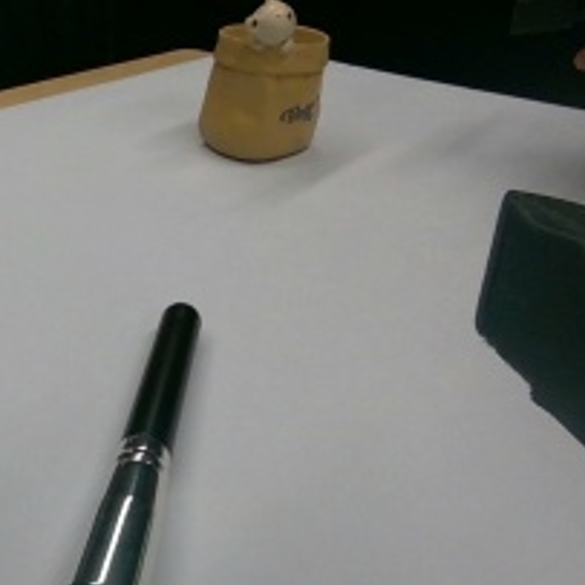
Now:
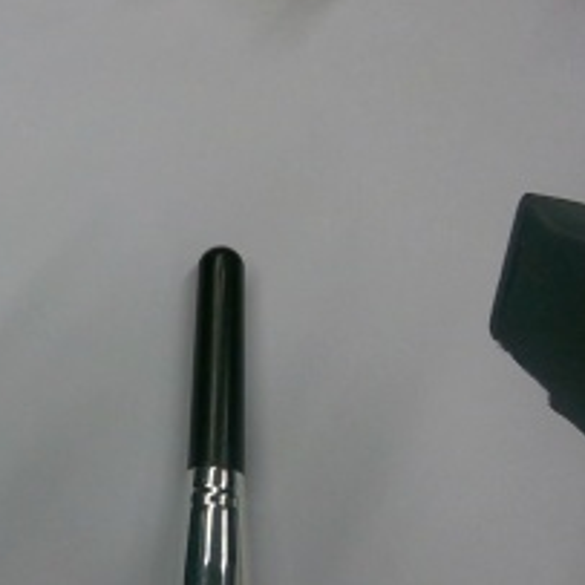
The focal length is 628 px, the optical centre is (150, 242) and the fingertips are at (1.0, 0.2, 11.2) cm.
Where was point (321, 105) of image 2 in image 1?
[289, 243]
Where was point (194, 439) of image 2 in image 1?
[132, 421]
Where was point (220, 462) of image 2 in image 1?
[149, 433]
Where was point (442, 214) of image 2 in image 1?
[385, 317]
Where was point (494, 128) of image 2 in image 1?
[436, 269]
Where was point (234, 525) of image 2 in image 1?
[152, 482]
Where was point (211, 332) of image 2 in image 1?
[165, 351]
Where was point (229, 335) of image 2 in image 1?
[178, 355]
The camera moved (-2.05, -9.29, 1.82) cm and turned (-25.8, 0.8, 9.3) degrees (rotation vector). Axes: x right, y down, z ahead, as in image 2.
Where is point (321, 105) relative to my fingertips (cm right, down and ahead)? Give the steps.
Match in image 1: (289, 243)
Lens distortion: small
Without the rotation = (289, 243) rotated by (25.8, -0.8, -9.3) degrees = (269, -85)
Shift in y = -85 - 105 = -190 px
Pixels from centre = -85 - 242 = -327 px
Depth = (focal length · move down - pixels from centre · move ahead) / shift = (628 · (-9.29) - (-327) · 1.82) / (-190) = (-5834.12 - (-595.14)) / (-190) = -5238.98 / (-190) = 27.6 cm
Right of the camera = (x - centre x) · depth / focal length = (321 - 150) · 27.6 / 628 = 7.5 cm
Down from the camera = (y - centre y) · depth / focal length = (105 - 242) · 27.6 / 628 = -6.0 cm
From the fingertips = (right, down, depth) - fingertips = (7.5, -6.0, 27.6) - (1.0, 0.2, 11.2) = (6.5, -6.2, 16.4) cm
If I closed now, would that point be between the fingertips? no
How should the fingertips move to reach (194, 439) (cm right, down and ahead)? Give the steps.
Match in image 1: (132, 421)
Lens distortion: small
Without the rotation = (132, 421) rotated by (25.8, -0.8, -9.3) degrees = (129, 135)
Shift in y = 135 - 439 = -304 px
Pixels from centre = 135 - 242 = -107 px
Depth = (focal length · move down - pixels from centre · move ahead) / shift = (628 · (-9.29) - (-107) · 1.82) / (-304) = (-5834.12 - (-194.74)) / (-304) = -5639.38 / (-304) = 18.6 cm
Right of the camera = (x - centre x) · depth / focal length = (194 - 150) · 18.6 / 628 = 1.3 cm
Down from the camera = (y - centre y) · depth / focal length = (439 - 242) · 18.6 / 628 = 5.8 cm
From the fingertips = (right, down, depth) - fingertips = (1.3, 5.8, 18.6) - (1.0, 0.2, 11.2) = (0.3, 5.6, 7.4) cm
If I closed now, would that point be between the fingertips? no
